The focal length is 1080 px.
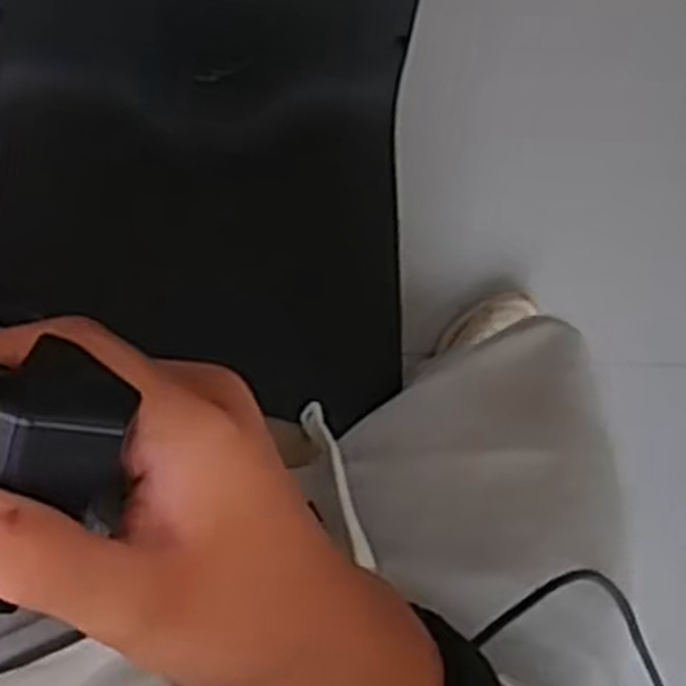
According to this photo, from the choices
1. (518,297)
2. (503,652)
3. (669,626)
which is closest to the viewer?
(503,652)

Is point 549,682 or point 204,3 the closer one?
point 549,682

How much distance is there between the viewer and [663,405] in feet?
5.61

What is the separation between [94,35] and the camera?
0.95 meters

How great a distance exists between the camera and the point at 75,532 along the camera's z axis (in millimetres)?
248

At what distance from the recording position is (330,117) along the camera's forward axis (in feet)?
3.41

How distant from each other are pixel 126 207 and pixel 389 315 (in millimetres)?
274

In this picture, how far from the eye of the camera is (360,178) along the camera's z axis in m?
1.07

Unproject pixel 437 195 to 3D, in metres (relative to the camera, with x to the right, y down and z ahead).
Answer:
(0.129, -0.202, 1.511)

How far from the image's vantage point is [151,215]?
0.99 m

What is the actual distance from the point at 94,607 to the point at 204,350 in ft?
2.53

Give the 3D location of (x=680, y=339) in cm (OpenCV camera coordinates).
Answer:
(51.4, -0.3, 168.2)

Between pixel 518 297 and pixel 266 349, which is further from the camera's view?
pixel 518 297

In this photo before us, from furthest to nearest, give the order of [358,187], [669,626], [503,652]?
[669,626]
[358,187]
[503,652]

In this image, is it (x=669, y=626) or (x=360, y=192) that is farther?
(x=669, y=626)

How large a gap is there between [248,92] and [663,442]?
997 mm

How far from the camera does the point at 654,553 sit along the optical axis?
1.71m

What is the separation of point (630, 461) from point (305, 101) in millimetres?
958

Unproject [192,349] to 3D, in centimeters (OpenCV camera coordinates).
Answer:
(-14.3, 0.6, 101.2)

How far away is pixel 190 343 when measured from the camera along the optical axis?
3.321 feet

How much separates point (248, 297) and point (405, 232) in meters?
0.53

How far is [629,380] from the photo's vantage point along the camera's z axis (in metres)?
1.75

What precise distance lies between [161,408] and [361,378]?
0.79m
